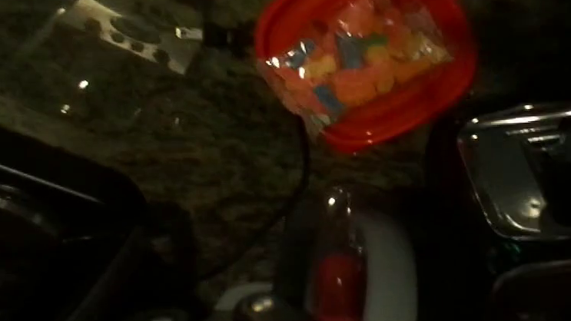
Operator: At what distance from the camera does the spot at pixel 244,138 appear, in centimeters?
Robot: Depth: 51.9 centimeters.
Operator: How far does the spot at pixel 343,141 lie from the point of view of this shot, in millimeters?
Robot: It's about 496 millimeters away.
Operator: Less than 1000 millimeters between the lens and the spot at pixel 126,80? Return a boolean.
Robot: True
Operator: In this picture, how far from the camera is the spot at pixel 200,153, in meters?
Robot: Maybe 0.533 meters.
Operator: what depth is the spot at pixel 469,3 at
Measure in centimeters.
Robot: The depth is 42.2 centimeters.
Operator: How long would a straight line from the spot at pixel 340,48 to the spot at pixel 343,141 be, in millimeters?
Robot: It comes to 93 millimeters.
